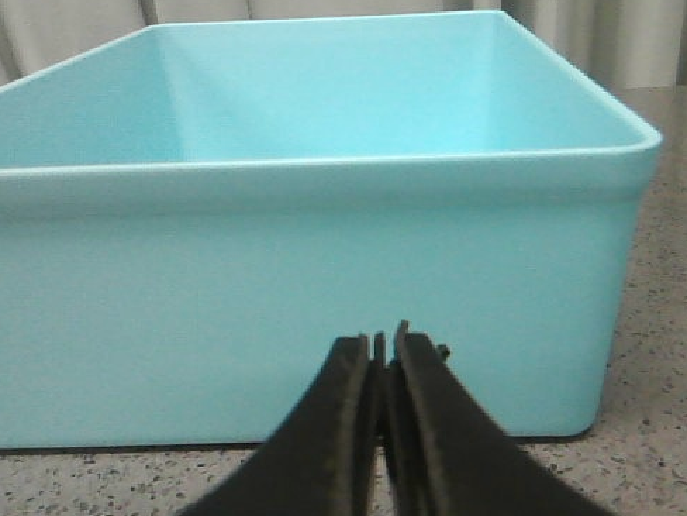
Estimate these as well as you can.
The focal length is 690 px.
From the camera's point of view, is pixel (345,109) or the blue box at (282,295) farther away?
Pixel (345,109).
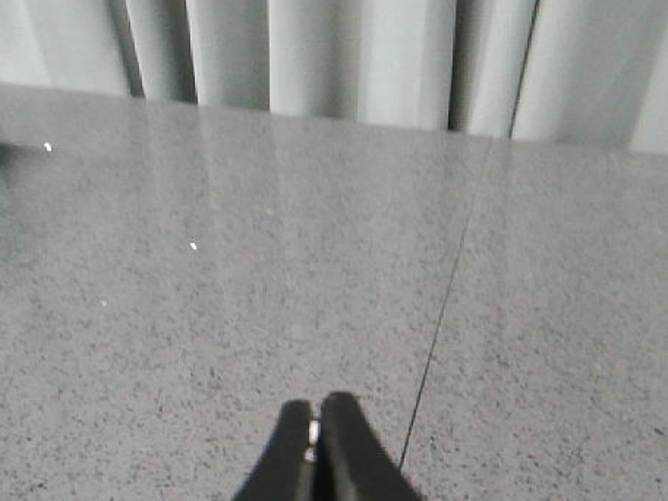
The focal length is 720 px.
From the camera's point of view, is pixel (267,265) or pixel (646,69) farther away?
Pixel (646,69).
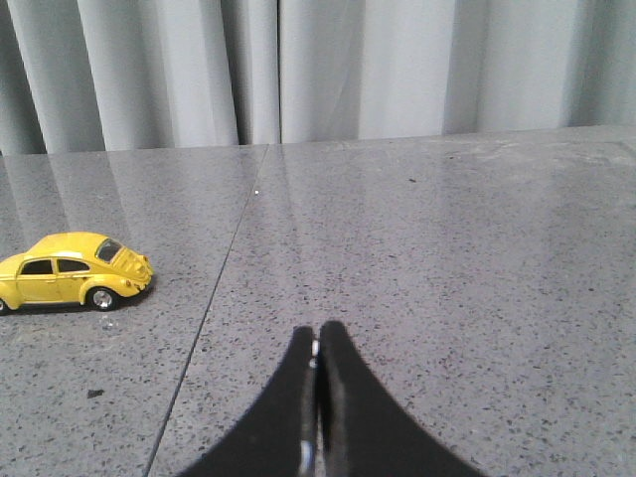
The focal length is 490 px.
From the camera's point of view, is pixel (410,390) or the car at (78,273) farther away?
The car at (78,273).
